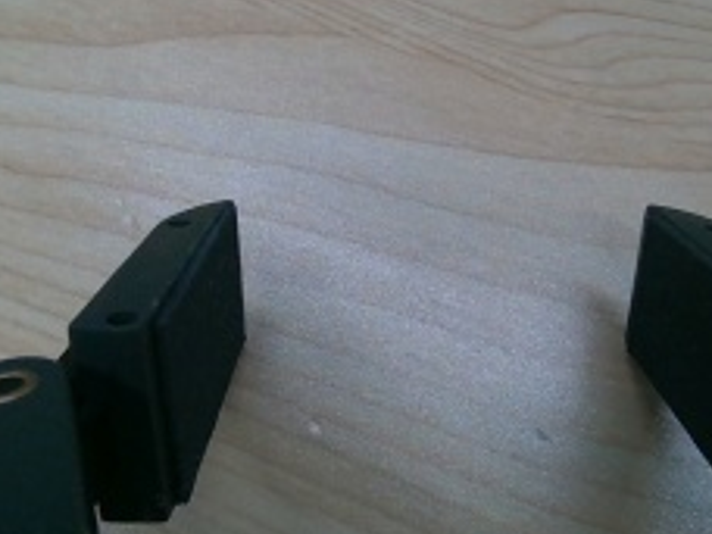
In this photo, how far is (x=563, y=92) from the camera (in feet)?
0.420

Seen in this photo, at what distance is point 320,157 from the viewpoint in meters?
0.123

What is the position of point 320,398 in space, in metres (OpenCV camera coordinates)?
(-0.005, 0.020, 0.104)

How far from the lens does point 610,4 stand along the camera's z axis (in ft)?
0.453

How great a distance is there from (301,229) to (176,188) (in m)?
0.024

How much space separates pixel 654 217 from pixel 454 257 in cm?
3.5

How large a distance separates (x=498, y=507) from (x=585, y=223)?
50 millimetres

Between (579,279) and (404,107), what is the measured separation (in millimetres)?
46

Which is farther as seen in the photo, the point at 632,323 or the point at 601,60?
the point at 601,60

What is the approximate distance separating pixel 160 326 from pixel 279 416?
0.040 meters

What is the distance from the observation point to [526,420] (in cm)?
10.1

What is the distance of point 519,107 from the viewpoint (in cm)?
12.7

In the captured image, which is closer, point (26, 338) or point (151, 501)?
point (151, 501)

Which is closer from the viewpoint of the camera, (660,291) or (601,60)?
(660,291)

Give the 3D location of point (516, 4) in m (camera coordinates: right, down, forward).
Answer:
(0.034, -0.055, 0.139)

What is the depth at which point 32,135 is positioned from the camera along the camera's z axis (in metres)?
0.127

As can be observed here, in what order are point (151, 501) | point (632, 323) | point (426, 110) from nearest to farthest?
point (151, 501)
point (632, 323)
point (426, 110)

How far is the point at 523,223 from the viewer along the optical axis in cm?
11.5

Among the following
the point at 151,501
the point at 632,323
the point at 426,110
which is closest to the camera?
the point at 151,501

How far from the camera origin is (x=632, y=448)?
9.9 cm

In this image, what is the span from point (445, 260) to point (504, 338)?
1.6 centimetres

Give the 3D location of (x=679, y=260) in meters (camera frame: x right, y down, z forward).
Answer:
(0.039, -0.001, 0.081)

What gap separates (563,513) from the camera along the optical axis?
0.313 ft
